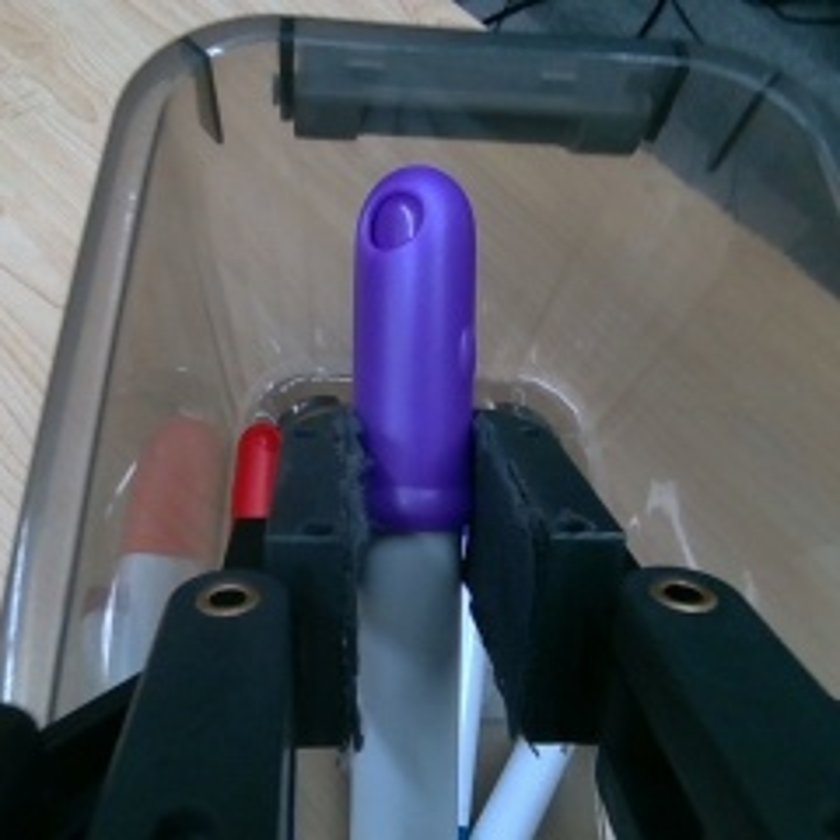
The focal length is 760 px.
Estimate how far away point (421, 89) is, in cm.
18.6
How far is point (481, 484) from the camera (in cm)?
10.1
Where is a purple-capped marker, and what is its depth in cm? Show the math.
Pixel: (414, 236)
Opposite edges: (414, 169), (414, 530)
Size in pixels = 530 - 169 = 361 px
Physical size: about 5.5 cm
Depth = focal length * physical size / size in pixels = 760 * 5.5 / 361 = 11.6 cm
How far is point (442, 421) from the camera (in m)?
0.110
